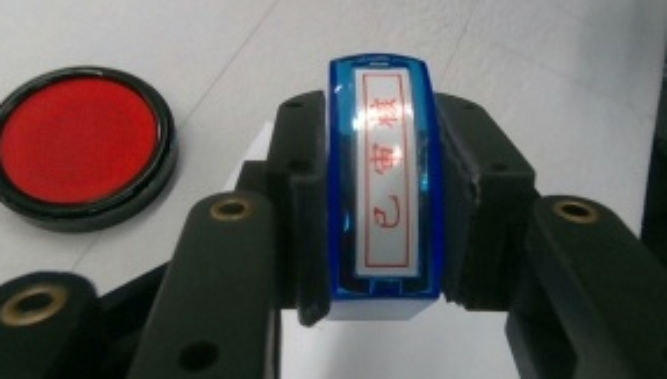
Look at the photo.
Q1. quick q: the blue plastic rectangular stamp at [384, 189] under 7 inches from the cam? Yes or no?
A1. Yes.

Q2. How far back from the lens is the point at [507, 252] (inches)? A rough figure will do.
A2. About 4 inches from the camera.

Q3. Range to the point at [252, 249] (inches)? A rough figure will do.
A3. That's 3 inches.

